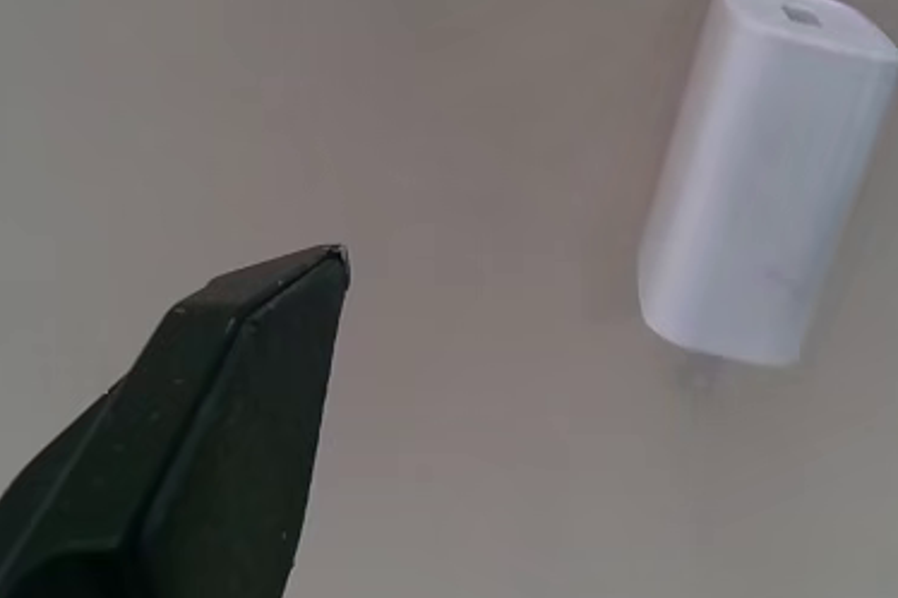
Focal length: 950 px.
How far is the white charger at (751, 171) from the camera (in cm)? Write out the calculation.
True span ~ 3.0 cm
Edge pixels: (669, 146), (852, 203)
Span in pixels = sqrt((852 - 669)**2 + (203 - 146)**2) = 192 px
Depth = focal length * true span / span in pixels = 950 * 3.0 / 192 = 14.8 cm
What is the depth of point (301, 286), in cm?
8.8
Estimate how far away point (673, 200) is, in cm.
14.9
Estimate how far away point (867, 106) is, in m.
0.13
